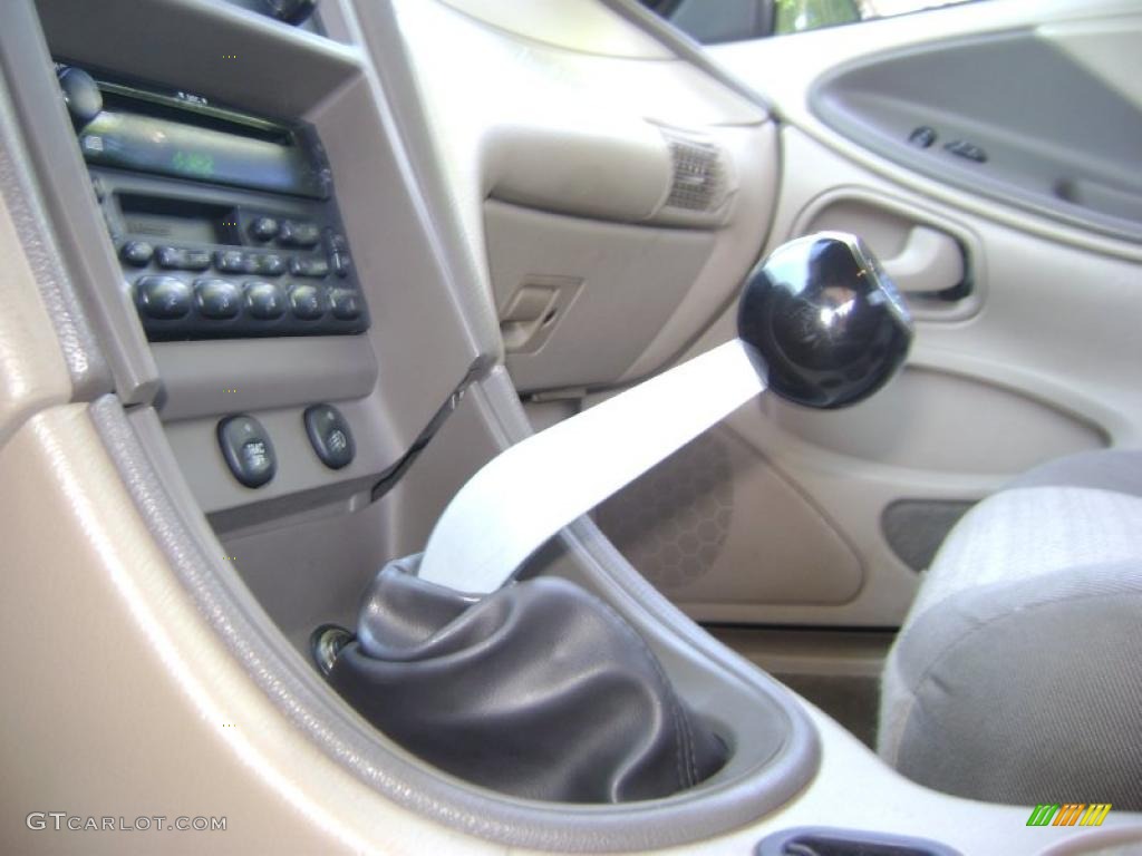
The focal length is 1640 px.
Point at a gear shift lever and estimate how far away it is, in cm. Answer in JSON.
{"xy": [558, 635], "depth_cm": 52.0}
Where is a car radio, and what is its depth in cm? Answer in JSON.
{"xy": [215, 215], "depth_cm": 64.5}
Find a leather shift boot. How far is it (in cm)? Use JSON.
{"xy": [521, 690], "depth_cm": 51.3}
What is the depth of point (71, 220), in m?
0.498
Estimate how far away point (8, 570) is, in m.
0.465
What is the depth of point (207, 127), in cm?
64.4
